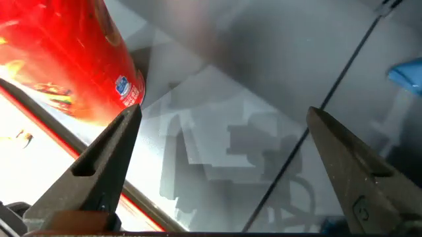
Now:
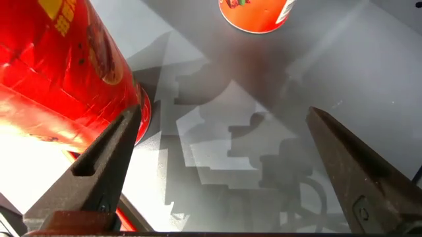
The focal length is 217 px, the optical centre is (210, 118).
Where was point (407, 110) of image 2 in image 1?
[340, 52]
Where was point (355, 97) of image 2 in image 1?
[294, 45]
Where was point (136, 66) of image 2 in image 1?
hidden
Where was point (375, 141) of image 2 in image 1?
[313, 79]
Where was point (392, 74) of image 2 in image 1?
[325, 24]
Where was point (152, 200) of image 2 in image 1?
hidden
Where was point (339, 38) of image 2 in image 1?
out of view
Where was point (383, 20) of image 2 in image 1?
out of view
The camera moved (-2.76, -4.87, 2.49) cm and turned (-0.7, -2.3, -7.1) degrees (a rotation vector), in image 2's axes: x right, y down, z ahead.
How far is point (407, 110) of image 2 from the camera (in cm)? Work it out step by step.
In image 1: (340, 52)
Lens distortion: small
Corrected for the turn = (340, 52) rotated by (0.7, 2.3, 7.1) degrees = (360, 65)
Parallax in x = 360 - 407 = -47 px
Pixels from centre = 360 - 210 = 150 px
Depth = (focal length · move right - pixels from centre · move ahead) / parallax = (217 · (-2.76) - 150 · 2.49) / (-47) = (-598.92 - 373.5) / (-47) = -972.42 / (-47) = 20.7 cm
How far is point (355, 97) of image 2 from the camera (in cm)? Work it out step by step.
In image 1: (294, 45)
Lens distortion: small
Corrected for the turn = (294, 45) rotated by (0.7, 2.3, 7.1) degrees = (313, 52)
Parallax in y = 52 - 97 = -45 px
Pixels from centre = 52 - 118 = -66 px
Depth = (focal length · move down - pixels from centre · move ahead) / parallax = (217 · (-4.87) - (-66) · 2.49) / (-45) = (-1056.79 - (-164.34)) / (-45) = -892.45 / (-45) = 19.8 cm
